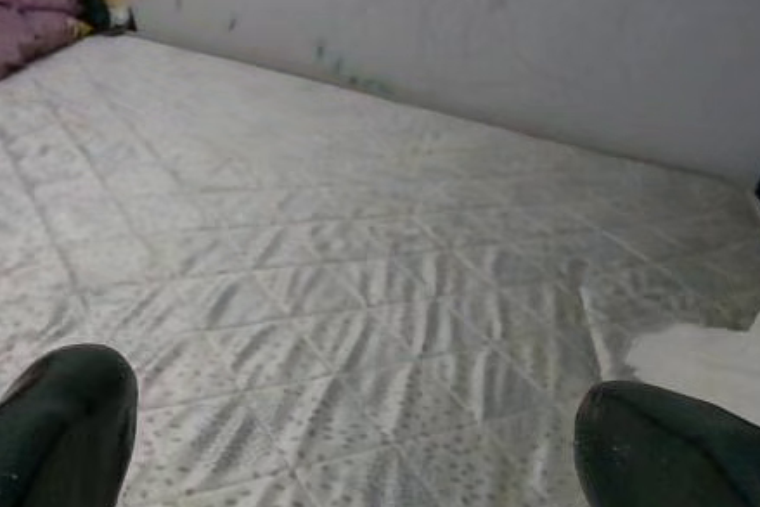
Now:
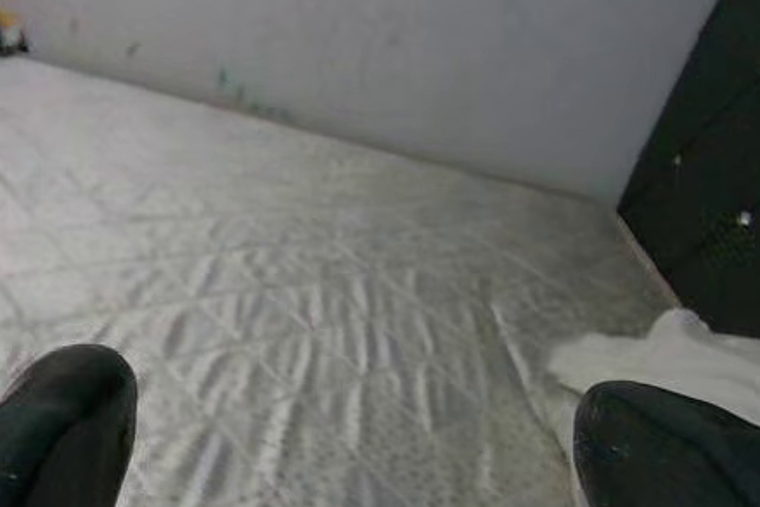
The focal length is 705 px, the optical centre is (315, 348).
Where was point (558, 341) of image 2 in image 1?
[653, 332]
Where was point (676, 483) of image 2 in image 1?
on the gripper
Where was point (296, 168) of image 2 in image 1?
[386, 142]
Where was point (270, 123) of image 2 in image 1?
[368, 97]
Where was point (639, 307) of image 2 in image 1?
out of view
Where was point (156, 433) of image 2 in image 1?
[179, 402]
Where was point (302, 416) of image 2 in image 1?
[338, 395]
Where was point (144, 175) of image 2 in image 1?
[225, 147]
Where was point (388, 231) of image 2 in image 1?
[475, 207]
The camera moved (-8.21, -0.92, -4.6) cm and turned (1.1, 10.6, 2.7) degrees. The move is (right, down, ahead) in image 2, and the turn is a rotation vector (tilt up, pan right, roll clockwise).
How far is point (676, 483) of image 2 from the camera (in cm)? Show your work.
Match in image 1: it moves with the camera, so can't triangulate
Depth by eye ≈ 7.9 cm
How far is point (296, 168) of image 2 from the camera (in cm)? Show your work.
Match in image 1: (386, 142)
Lens distortion: small
With the camera's turn undone = (386, 142) rotated by (-1.1, -10.6, -2.7) degrees = (246, 157)
Disparity in x = 246 - 296 = -50 px
Pixels from centre = 246 - 315 = -69 px
Depth = (focal length × move right - pixels from centre × move ahead) / disparity = (705 × (-8.21) - (-69) × (-4.6)) / (-50) = (-5788.05 - 317.4) / (-50) = -6105.45 / (-50) = 122.1 cm
